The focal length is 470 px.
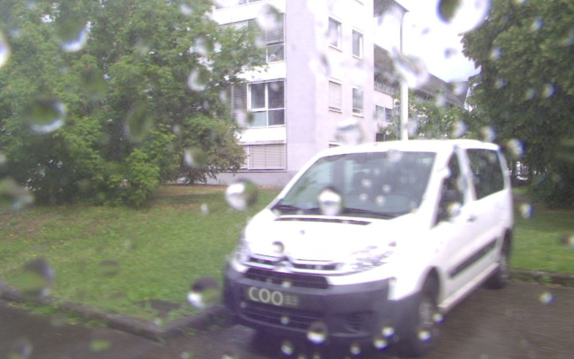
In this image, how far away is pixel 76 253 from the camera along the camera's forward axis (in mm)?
7740

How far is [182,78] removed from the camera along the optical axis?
11.3 meters

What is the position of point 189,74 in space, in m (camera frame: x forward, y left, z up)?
(13.24, 2.75, 2.83)

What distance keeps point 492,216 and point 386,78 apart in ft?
166

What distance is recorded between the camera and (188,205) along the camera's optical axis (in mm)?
11891

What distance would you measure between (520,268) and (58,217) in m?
8.72

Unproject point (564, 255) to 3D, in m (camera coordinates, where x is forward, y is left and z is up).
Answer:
(7.95, -4.59, -1.21)

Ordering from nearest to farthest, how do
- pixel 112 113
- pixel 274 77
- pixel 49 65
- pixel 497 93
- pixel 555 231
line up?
pixel 49 65 < pixel 112 113 < pixel 555 231 < pixel 497 93 < pixel 274 77

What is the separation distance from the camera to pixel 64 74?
10218 mm

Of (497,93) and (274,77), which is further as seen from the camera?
(274,77)

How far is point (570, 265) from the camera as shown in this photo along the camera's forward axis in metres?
7.06

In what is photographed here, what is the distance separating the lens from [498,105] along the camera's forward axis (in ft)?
69.5

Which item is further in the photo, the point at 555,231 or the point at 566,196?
the point at 566,196

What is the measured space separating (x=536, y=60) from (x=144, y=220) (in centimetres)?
1072

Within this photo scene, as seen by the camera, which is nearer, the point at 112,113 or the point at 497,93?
the point at 112,113

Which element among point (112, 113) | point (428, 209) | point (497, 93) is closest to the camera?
point (428, 209)

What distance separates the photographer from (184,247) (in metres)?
8.02

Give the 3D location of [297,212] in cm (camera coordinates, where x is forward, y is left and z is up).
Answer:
(447, -10, -29)

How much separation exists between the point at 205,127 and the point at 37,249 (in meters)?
4.25

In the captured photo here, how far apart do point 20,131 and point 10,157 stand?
5.12 feet

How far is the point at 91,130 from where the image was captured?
9.30 metres

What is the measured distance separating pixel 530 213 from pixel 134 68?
46.8ft

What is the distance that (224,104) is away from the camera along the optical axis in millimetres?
11736
